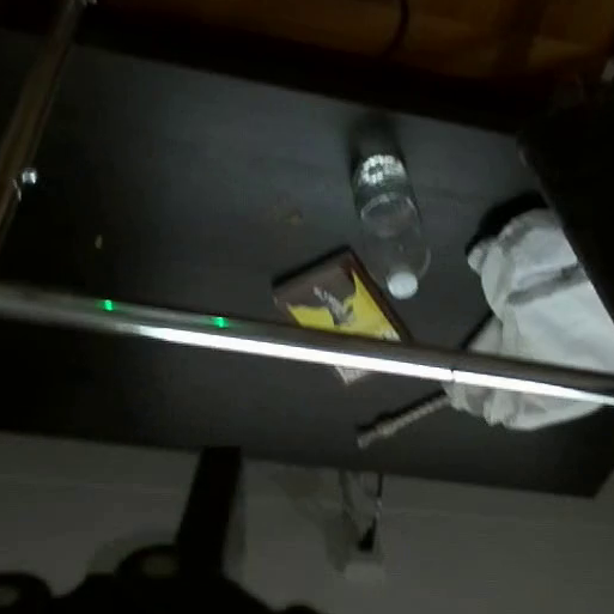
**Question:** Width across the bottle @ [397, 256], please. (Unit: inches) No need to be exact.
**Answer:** 2

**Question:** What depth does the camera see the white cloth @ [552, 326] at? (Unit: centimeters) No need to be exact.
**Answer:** 100

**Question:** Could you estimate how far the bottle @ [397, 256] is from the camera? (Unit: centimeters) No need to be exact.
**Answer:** 83

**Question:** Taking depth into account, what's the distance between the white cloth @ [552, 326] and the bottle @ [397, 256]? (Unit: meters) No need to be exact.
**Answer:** 0.26

